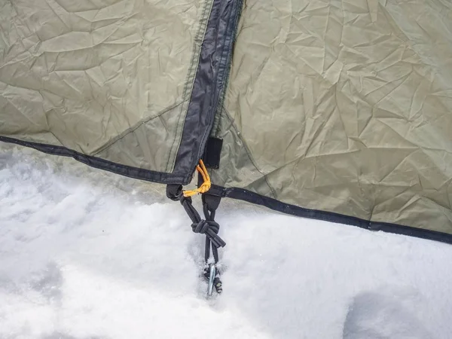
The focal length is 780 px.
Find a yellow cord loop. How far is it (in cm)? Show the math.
Position in the image: (204, 184)
Edge pixels: (191, 196), (203, 163)
Size in the image = √((203 − 191)² + (196 − 163)²) = 35 px
True size ≈ 6.0 cm
Depth = focal length × true size ÷ size in the image = 780 × 6.0 ÷ 35 = 133.7 cm
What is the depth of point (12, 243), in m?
1.325
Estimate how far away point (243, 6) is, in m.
1.331
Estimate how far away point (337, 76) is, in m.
1.319
